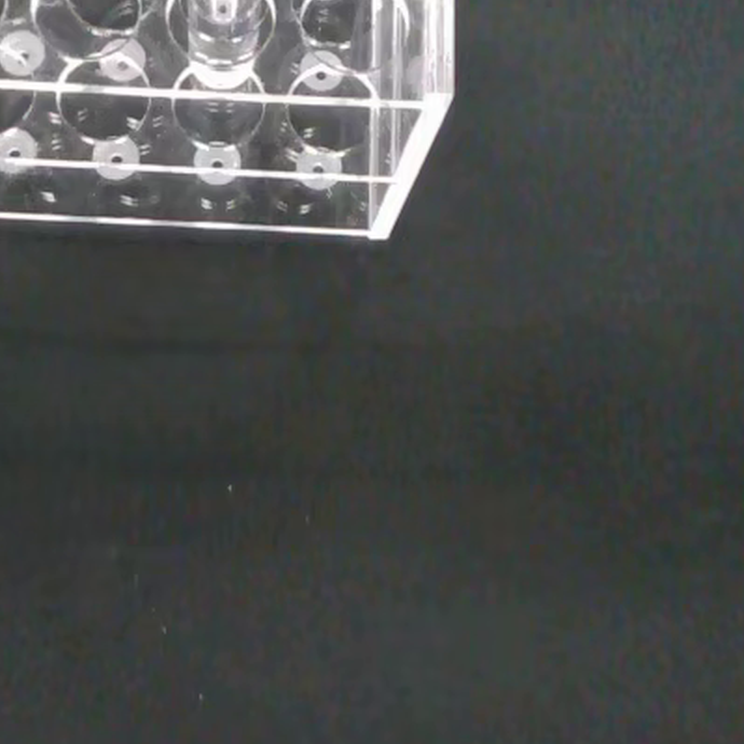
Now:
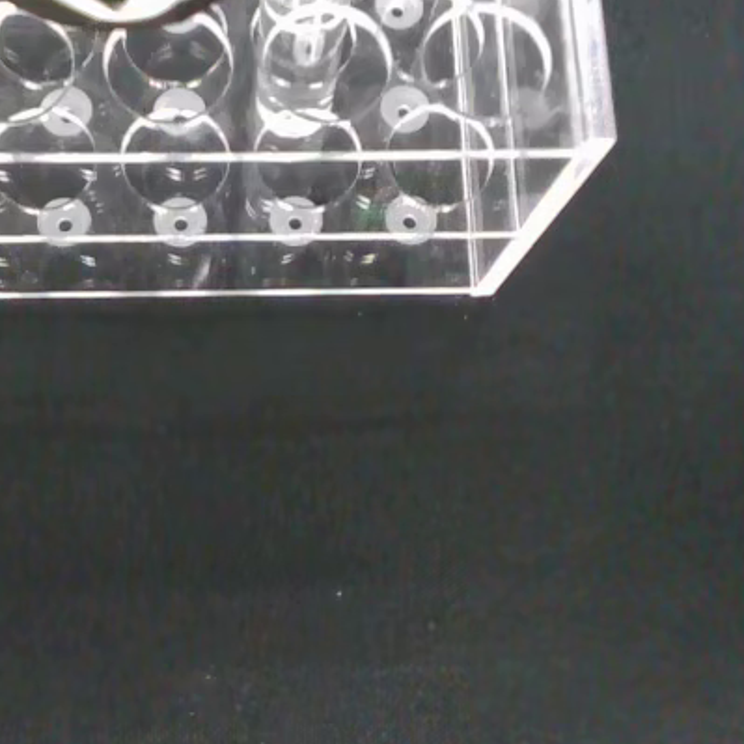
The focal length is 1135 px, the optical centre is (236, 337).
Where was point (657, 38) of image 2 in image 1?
[554, 19]
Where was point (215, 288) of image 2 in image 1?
[144, 217]
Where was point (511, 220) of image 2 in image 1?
[391, 167]
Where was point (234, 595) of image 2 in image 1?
[139, 484]
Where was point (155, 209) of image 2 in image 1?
[94, 143]
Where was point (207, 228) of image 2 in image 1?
[138, 162]
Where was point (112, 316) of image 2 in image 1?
[51, 238]
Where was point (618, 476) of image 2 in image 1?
[481, 402]
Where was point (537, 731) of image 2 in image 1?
[390, 612]
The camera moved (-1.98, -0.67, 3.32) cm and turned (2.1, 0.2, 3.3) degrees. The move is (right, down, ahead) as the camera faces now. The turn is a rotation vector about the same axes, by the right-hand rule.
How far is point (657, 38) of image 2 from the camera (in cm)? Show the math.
Same point in image 1: (554, 19)
Lens distortion: small
Without the rotation = (554, 19) rotated by (-2.1, -0.2, -3.3) degrees = (529, 46)
Shift in x = 529 - 657 = -128 px
Pixels from centre = 529 - 236 = 293 px
Depth = (focal length × move right - pixels from centre × move ahead) / shift = (1135 × (-1.98) - 293 × 3.32) / (-128) = (-2247.3 - 972.76) / (-128) = -3220.06 / (-128) = 25.2 cm
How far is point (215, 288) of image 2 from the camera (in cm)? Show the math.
Same point in image 1: (144, 217)
Lens distortion: small
Without the rotation = (144, 217) rotated by (-2.1, -0.2, -3.3) degrees = (135, 264)
Shift in x = 135 - 215 = -80 px
Pixels from centre = 135 - 236 = -101 px
Depth = (focal length × move right - pixels from centre × move ahead) / shift = (1135 × (-1.98) - (-101) × 3.32) / (-80) = (-2247.3 - (-335.32)) / (-80) = -1911.98 / (-80) = 23.9 cm
